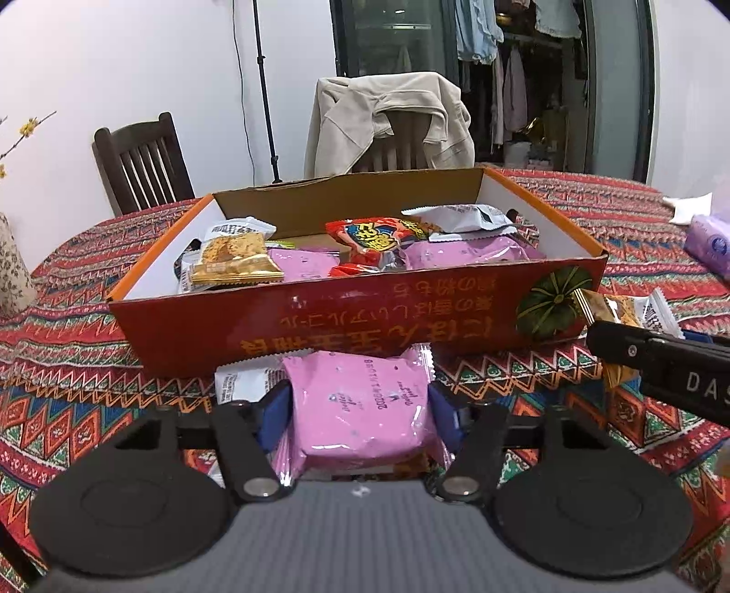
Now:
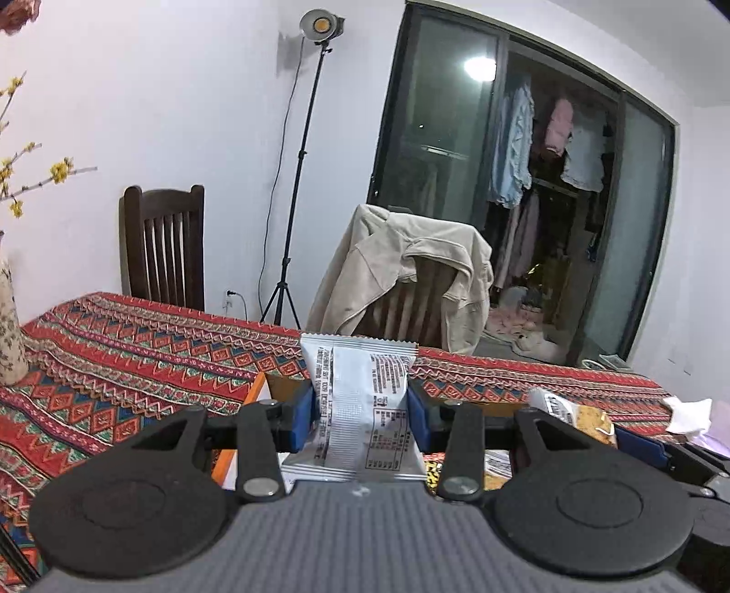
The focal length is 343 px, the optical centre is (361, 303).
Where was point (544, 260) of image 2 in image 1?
[541, 114]
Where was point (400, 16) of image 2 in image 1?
out of view
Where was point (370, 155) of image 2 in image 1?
[328, 41]
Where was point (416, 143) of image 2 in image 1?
[372, 20]
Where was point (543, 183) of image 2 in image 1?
[520, 38]
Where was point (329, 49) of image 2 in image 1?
out of view
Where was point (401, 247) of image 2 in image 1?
[369, 106]
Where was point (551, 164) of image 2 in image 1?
[522, 18]
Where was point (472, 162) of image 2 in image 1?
[435, 25]
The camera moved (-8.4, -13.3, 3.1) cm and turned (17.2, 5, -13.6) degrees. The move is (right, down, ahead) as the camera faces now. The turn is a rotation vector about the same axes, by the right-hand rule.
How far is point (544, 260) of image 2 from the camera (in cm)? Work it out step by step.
In image 1: (541, 114)
Lens distortion: too large to triangulate
Depth ~ 350.3 cm
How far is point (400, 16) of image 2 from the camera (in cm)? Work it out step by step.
In image 1: out of view, so can't triangulate
Depth ~ 146.1 cm
